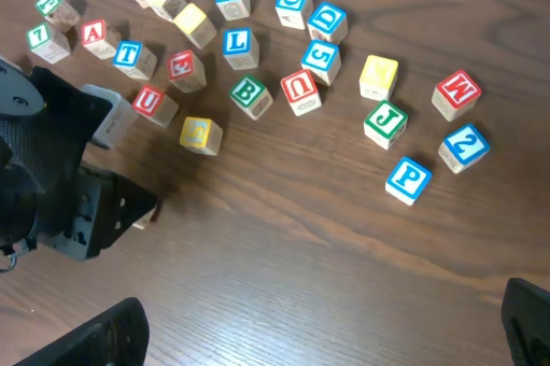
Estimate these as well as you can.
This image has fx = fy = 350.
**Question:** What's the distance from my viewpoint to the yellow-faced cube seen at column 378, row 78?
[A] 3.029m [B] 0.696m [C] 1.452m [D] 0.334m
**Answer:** D

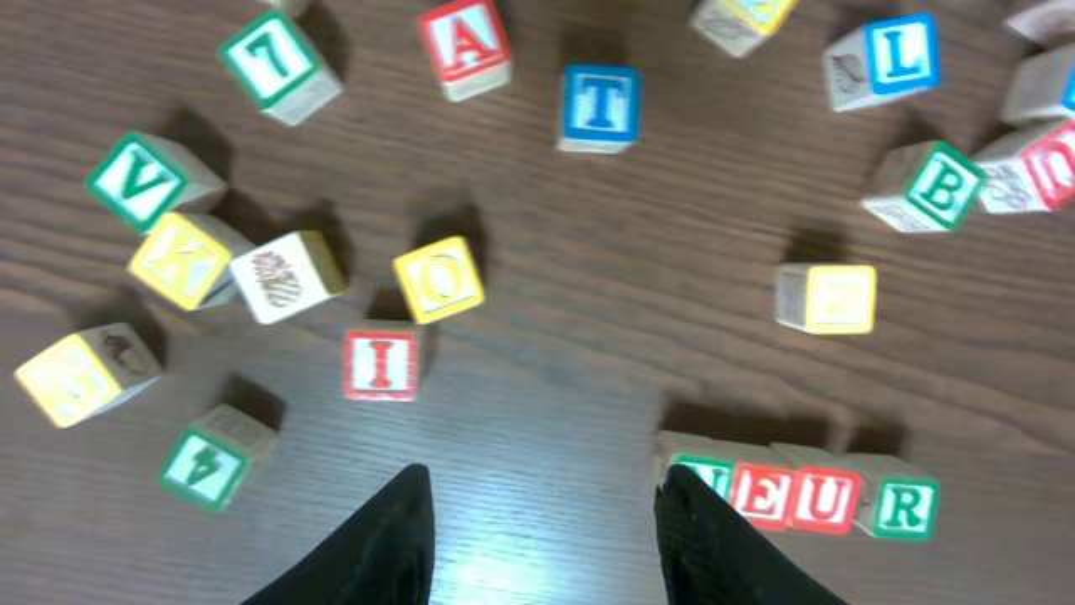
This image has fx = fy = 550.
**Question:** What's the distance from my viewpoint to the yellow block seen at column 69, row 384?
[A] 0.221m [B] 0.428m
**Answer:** A

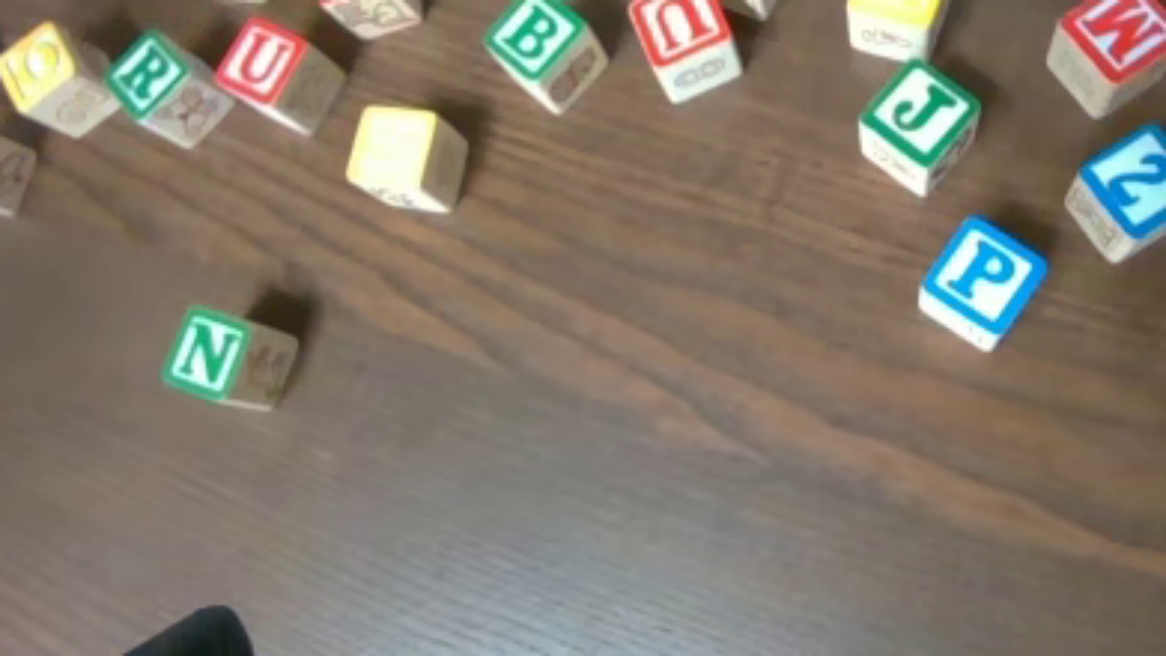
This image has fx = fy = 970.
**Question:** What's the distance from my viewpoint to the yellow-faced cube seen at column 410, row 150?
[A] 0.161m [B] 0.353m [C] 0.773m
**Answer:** B

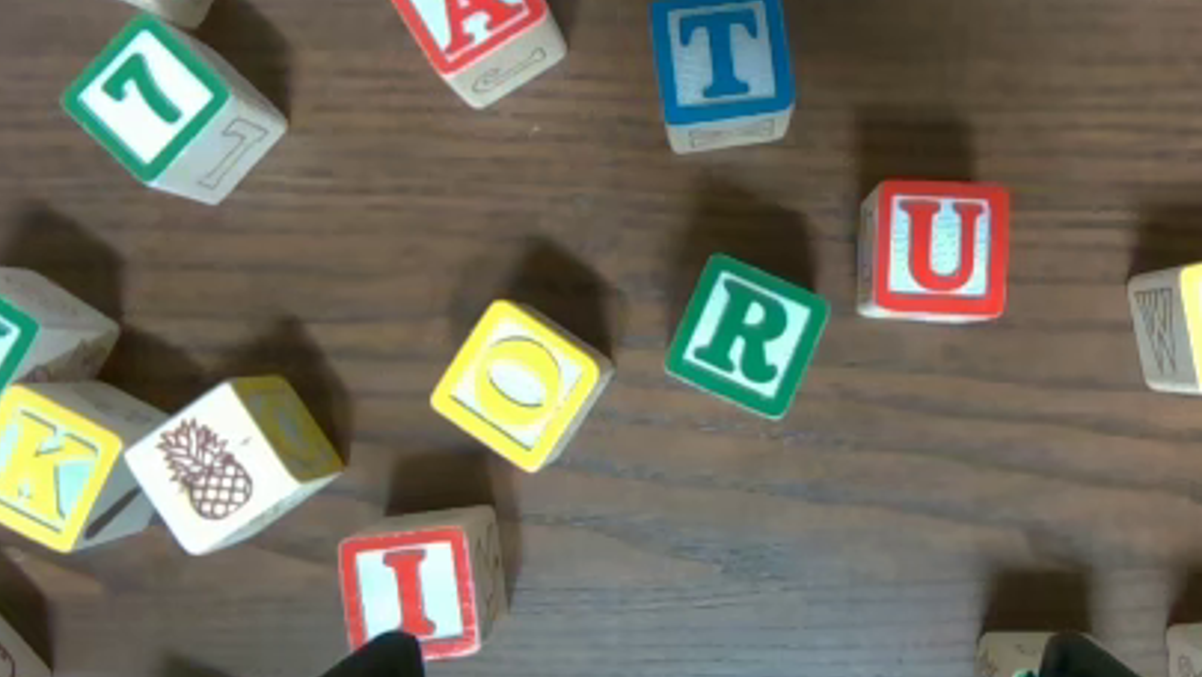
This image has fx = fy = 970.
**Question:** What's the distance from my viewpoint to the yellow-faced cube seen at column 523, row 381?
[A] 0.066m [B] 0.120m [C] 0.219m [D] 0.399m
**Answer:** C

